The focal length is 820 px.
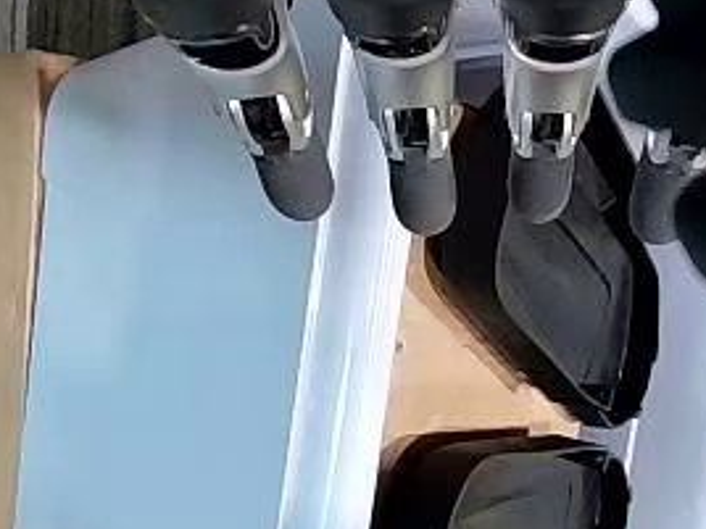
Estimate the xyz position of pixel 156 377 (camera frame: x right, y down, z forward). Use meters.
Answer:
(-0.087, 0.052, 0.384)

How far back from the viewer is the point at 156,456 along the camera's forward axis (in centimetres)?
37.5

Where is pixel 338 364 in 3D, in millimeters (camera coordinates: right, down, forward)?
(-5, 34, 280)

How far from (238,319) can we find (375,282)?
0.087 metres

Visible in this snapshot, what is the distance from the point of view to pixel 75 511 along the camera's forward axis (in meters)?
0.427

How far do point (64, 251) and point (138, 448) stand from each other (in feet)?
0.426

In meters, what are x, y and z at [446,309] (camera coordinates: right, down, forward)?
(0.042, 0.020, 0.365)

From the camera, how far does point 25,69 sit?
50.6 cm

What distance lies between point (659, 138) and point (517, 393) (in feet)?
0.889

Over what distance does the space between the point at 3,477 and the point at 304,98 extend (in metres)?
0.409

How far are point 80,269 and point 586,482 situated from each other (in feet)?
0.987

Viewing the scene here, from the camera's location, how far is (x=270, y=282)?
323mm

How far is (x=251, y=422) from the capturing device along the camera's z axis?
31.9 cm

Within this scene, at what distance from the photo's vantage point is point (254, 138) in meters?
0.167

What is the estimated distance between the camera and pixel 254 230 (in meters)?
0.337

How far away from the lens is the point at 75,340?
1.470 ft

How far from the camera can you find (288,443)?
29.7cm

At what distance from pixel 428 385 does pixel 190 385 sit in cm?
10.2
